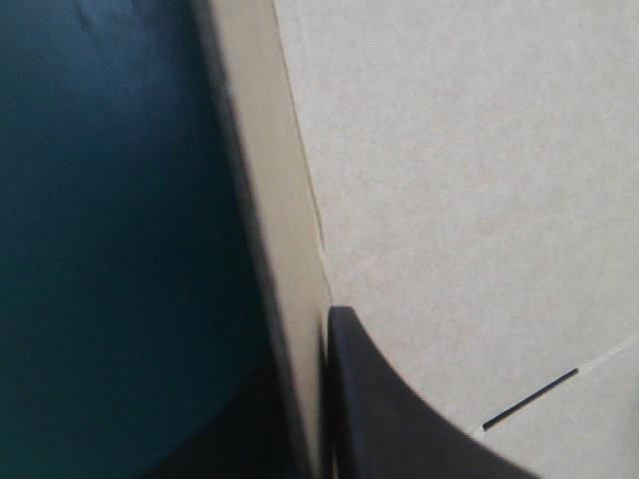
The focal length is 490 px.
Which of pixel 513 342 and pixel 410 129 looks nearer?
pixel 410 129

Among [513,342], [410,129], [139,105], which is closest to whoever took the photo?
[139,105]

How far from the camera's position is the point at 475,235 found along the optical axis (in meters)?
0.222

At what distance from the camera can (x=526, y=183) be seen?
0.737 feet

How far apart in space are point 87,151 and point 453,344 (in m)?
0.175

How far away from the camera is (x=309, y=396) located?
0.085 metres

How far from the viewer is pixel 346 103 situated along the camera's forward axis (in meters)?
0.195

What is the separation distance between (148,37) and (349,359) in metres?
0.137

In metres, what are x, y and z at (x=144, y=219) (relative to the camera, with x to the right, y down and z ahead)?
(-0.064, 0.002, 0.186)

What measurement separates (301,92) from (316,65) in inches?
0.46

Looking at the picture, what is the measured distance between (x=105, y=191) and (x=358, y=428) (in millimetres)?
143

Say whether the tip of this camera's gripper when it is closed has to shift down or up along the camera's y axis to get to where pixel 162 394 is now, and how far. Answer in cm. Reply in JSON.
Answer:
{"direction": "down", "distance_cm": 4.1}

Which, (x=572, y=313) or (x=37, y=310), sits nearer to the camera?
(x=37, y=310)

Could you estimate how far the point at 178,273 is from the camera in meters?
0.193

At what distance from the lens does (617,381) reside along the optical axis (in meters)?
0.264

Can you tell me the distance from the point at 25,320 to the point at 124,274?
0.123 feet

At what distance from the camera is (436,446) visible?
2.52 inches

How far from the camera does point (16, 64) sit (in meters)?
0.164

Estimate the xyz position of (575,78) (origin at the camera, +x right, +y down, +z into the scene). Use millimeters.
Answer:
(115, -61, 221)

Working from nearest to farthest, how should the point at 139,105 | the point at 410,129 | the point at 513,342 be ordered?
the point at 139,105 < the point at 410,129 < the point at 513,342

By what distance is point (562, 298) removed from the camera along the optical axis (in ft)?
0.796

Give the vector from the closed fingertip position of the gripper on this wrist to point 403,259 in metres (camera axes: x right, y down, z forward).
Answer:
(0.037, -0.012, 0.094)

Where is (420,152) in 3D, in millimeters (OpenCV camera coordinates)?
(44, -26, 207)

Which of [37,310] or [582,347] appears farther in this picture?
[582,347]

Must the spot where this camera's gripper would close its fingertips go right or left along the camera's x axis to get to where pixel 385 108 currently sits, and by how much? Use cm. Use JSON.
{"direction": "right", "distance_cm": 2.7}

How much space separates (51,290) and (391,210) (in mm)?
135

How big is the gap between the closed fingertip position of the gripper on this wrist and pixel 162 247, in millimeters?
94
